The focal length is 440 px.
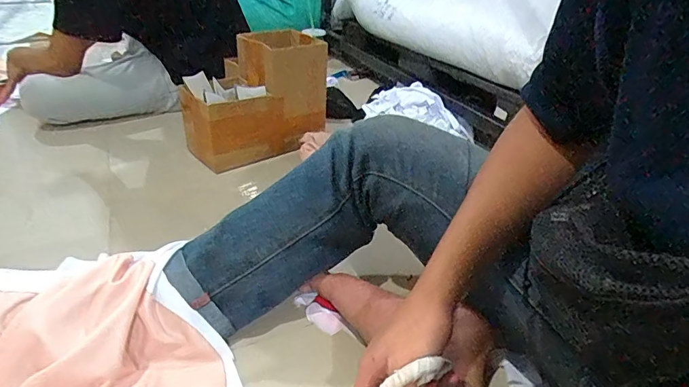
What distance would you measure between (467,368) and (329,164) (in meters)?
0.301

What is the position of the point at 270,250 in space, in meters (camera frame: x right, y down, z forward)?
(-0.093, 0.071, 0.548)

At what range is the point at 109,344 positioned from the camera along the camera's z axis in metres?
0.503

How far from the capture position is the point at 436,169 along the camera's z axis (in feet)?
1.831

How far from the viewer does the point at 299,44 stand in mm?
1006

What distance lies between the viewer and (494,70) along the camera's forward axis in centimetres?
107.1

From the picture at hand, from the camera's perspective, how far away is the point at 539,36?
1.033m

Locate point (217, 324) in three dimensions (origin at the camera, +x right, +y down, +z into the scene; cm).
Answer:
(-15.8, 16.3, 54.8)

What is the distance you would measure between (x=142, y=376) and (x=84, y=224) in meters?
0.788

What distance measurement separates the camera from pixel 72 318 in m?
0.507

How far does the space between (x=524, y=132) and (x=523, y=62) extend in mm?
670

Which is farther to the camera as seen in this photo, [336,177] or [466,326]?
[336,177]

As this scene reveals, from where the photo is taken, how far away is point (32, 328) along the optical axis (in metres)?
0.503

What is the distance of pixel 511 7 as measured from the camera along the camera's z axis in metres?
1.176

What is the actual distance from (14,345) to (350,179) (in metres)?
0.439

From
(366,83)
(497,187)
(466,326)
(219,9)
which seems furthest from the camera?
(366,83)

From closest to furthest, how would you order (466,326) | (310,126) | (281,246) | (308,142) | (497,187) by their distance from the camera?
1. (497,187)
2. (466,326)
3. (281,246)
4. (308,142)
5. (310,126)

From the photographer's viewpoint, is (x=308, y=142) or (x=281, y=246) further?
(x=308, y=142)

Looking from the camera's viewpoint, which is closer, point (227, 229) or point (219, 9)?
point (227, 229)

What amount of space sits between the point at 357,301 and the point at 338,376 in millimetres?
92

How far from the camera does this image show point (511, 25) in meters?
1.114

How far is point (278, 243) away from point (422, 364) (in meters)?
0.252

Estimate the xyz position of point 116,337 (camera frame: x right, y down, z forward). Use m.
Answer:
(-0.264, 0.167, 0.508)
